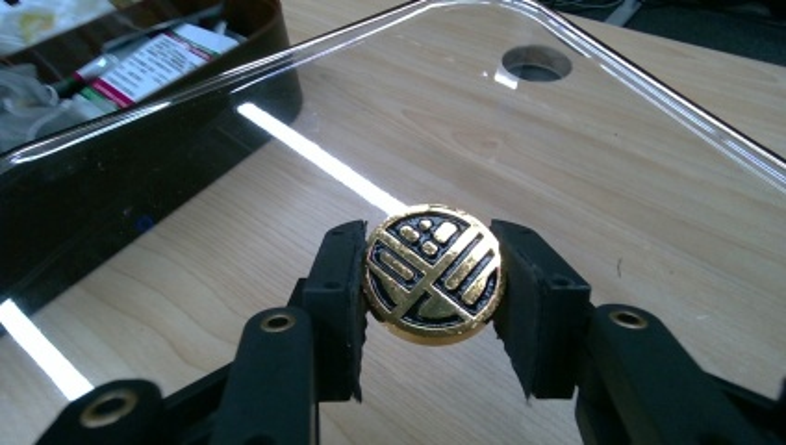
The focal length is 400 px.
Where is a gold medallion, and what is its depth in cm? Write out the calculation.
Pixel: (432, 273)
Opposite edges: (366, 274), (501, 274)
Size in the image = 501 - 366 = 135 px
True size ≈ 2.7 cm
Depth = focal length × true size / size in the image = 400 × 2.7 / 135 = 8.0 cm
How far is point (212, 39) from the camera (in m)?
0.228
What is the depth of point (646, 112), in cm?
25.7
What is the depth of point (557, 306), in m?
0.070
